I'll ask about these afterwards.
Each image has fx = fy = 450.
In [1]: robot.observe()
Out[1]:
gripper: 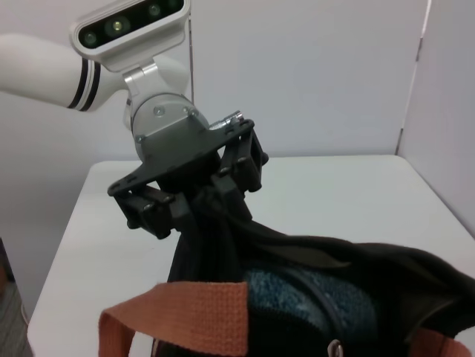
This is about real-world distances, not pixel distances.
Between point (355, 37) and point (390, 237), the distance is 13.6 in.
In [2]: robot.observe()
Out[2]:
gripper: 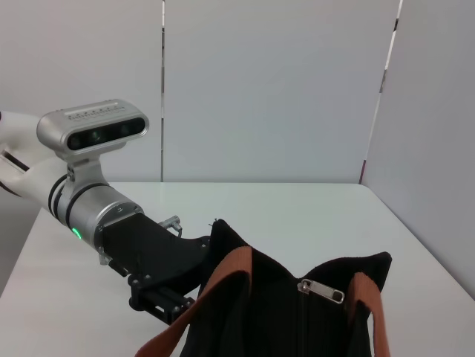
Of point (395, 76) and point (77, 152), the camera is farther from point (395, 76).
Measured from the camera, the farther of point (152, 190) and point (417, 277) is point (152, 190).
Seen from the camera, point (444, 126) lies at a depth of 26.6 in.
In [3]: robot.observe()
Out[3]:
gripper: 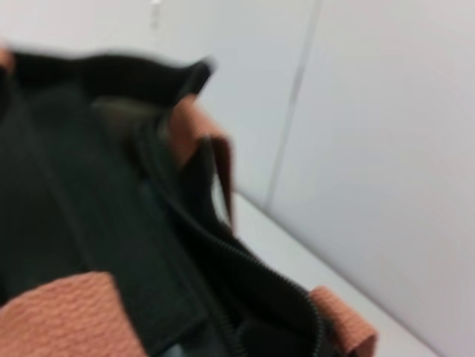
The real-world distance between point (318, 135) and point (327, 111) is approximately 1.3 in.
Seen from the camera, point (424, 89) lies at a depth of 17.9 in.
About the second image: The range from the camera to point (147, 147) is 31.8 in.
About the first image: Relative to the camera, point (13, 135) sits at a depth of 31.3 in.
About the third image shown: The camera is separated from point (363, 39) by 19.9 in.
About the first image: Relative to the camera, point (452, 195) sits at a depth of 28.6 in.
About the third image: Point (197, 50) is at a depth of 30.5 in.
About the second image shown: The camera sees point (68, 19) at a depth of 27.4 in.
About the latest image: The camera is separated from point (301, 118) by 23.5 in.
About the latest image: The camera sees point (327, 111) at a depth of 22.0 in.
